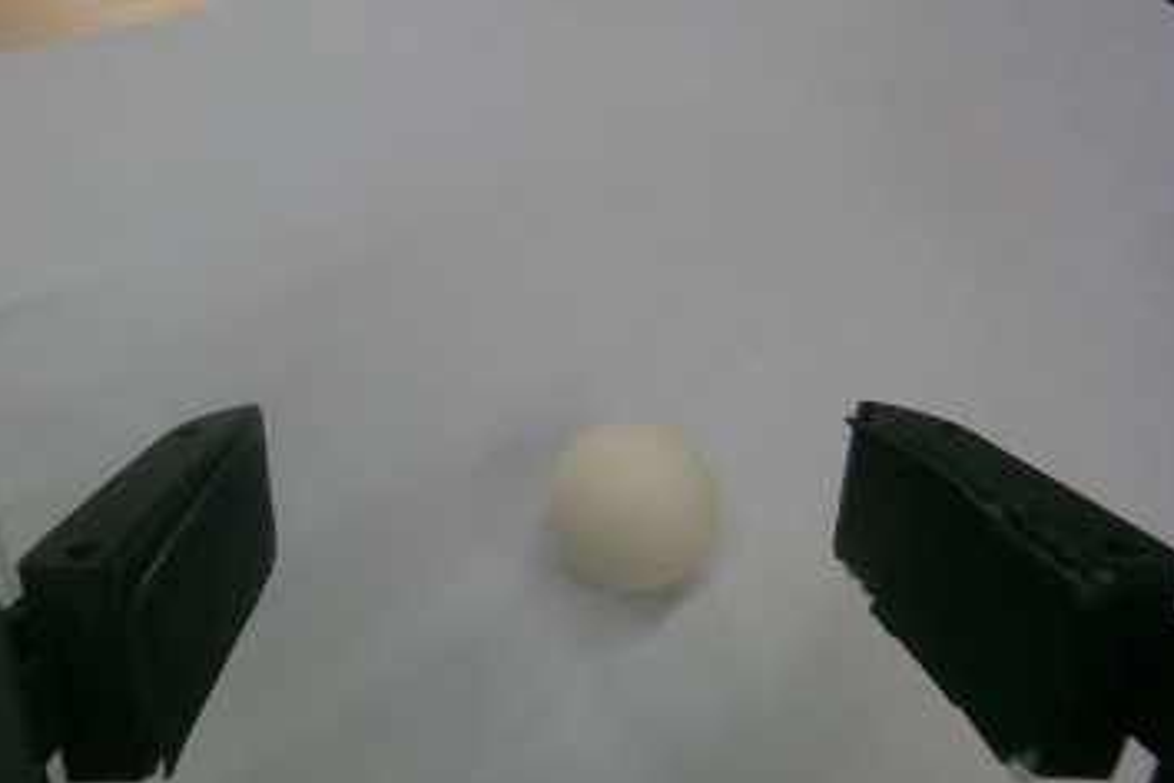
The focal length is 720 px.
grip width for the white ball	4cm
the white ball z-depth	16cm
